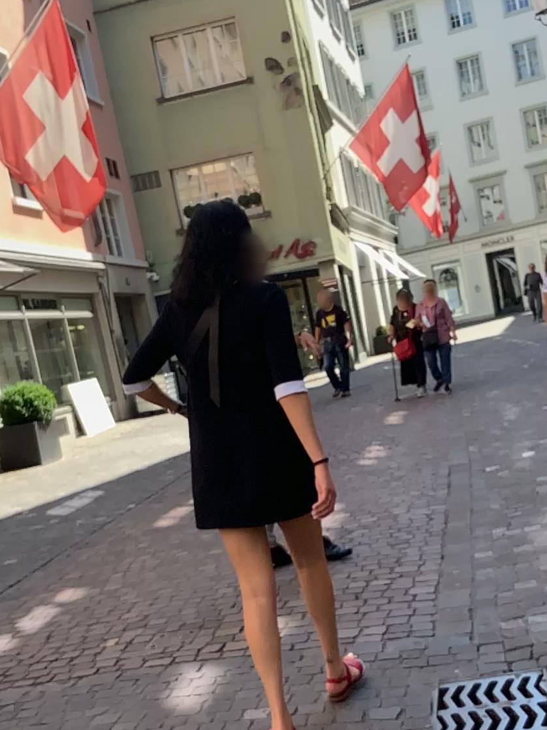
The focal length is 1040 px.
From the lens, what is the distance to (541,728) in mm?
2999

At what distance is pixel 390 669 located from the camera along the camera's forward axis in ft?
12.2

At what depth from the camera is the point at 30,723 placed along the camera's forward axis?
380cm

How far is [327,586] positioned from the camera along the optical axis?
358 centimetres

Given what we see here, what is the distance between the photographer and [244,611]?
3172 millimetres

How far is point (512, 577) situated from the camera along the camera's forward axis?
4.60 meters
